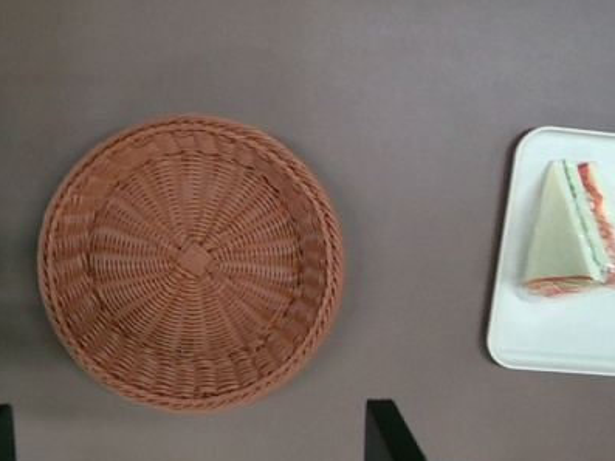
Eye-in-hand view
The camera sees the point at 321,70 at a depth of 24 inches.
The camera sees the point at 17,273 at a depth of 24 inches.
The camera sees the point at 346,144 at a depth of 25 inches.
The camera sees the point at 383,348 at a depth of 26 inches.
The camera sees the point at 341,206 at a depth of 25 inches.
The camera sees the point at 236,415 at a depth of 26 inches.
